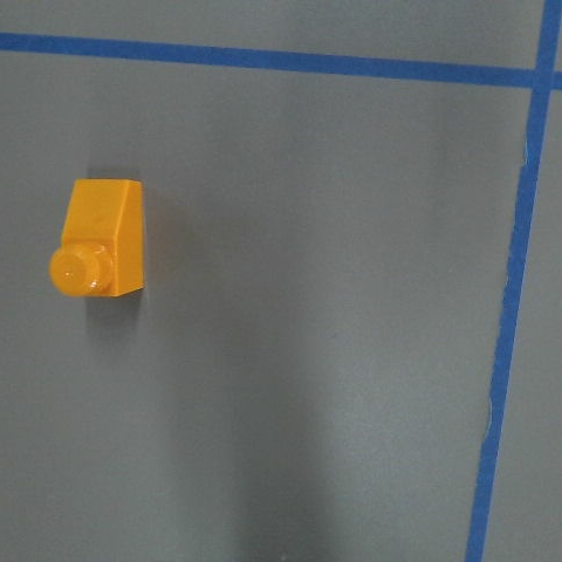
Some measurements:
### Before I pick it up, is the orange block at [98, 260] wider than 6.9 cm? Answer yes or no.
No.

